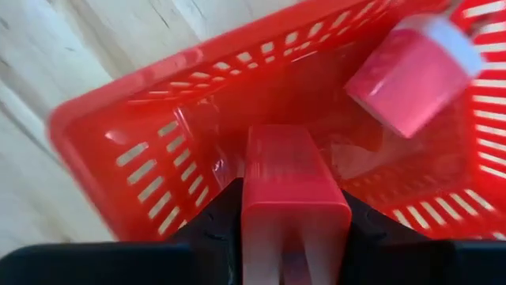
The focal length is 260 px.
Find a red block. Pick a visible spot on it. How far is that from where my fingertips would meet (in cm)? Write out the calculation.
Where the fingertips would meet: at (283, 186), depth: about 10.9 cm
Red block: at (296, 209), depth: about 6.1 cm
Forward = object depth - fingertip depth = 6.1 - 10.9 = -4.8 cm
Right of the fingertips: about -0.2 cm
Down from the fingertips: about -0.3 cm
Total distance = sqrt(forward^2 + right^2 + down^2) = sqrt((-4.8)^2 + (-0.2)^2 + (-0.3)^2) = 4.8 cm
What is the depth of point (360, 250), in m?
0.07
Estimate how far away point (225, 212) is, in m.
0.07
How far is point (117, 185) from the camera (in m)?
0.08
